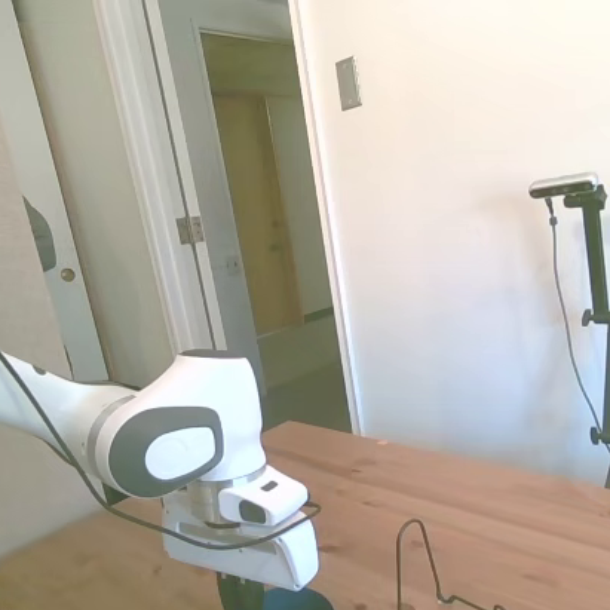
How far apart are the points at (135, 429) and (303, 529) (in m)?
0.205
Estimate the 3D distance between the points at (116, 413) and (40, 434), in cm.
10.0
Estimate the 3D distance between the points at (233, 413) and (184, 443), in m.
0.066
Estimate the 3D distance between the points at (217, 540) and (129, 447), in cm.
18.9
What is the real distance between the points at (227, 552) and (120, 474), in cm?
18.2
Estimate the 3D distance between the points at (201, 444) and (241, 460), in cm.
6.6
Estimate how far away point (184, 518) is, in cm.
67.3
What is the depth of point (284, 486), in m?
0.635
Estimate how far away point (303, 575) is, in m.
0.612
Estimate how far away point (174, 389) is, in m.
0.567
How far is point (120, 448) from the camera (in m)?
0.520
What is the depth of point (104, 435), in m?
0.534
